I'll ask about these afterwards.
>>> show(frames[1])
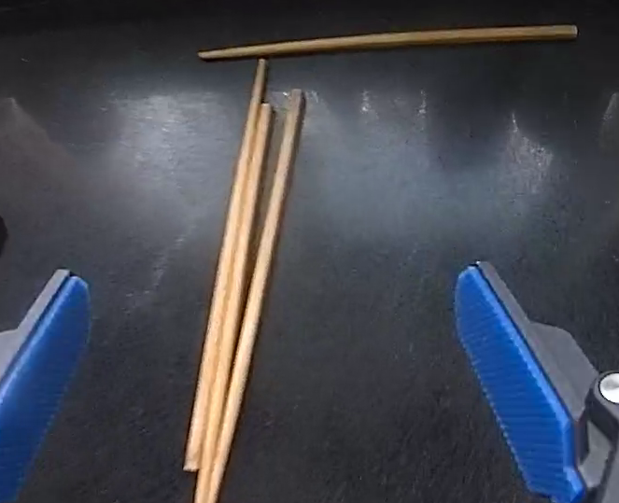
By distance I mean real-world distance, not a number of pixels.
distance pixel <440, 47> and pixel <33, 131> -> 0.279 m.
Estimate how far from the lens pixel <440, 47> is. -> 0.319 m.
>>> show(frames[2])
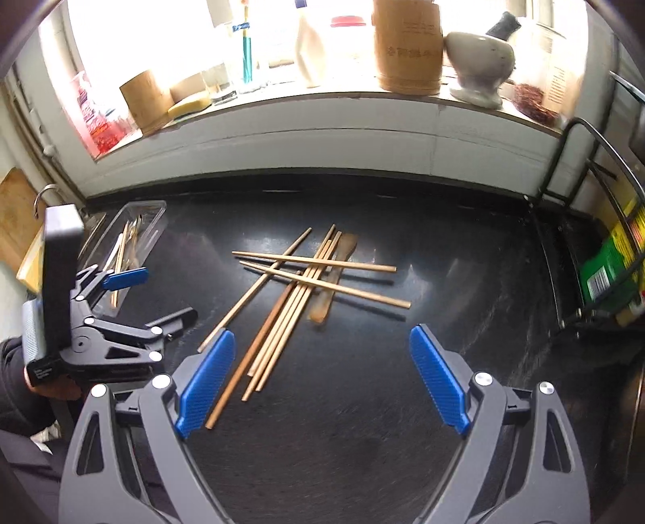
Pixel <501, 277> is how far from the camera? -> 0.277 m.
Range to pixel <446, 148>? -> 0.300 m.
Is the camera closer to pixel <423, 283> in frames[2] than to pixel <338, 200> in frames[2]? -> Yes.
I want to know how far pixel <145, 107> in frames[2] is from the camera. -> 0.311 m.
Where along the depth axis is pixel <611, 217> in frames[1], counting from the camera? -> 0.267 m.
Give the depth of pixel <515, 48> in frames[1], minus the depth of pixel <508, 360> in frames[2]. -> 0.092 m.
